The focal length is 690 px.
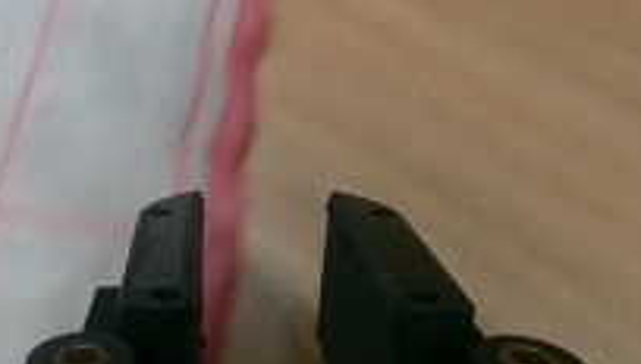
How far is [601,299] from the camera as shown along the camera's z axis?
130mm

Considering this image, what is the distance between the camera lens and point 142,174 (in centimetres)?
12.8

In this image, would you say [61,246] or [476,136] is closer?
[61,246]

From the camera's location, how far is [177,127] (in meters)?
0.133

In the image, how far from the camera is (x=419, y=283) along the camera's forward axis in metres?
0.079

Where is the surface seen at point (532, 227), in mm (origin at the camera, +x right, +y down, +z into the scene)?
(38, 9, 134)

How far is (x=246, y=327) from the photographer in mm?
116

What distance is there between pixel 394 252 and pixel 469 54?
7.9 centimetres

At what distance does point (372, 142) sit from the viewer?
0.138 metres

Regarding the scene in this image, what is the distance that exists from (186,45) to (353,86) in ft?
0.117

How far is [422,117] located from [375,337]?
0.237ft

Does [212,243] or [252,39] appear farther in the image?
[252,39]

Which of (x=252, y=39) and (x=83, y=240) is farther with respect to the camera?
(x=252, y=39)

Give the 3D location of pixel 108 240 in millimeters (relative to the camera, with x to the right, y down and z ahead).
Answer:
(-39, 11, 120)

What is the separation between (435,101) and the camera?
0.145 metres

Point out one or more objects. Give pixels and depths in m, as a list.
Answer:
- red hem [246, 51]: 0.145 m

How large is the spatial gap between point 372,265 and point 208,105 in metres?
0.067

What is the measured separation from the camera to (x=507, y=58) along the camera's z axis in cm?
15.3
